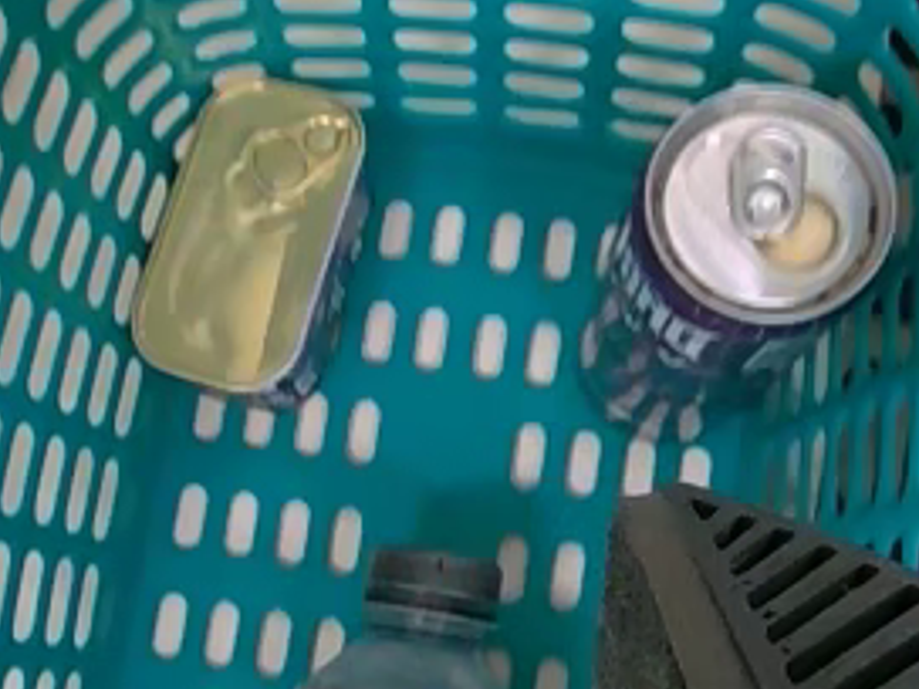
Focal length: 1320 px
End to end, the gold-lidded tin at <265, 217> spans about 101 millimeters.
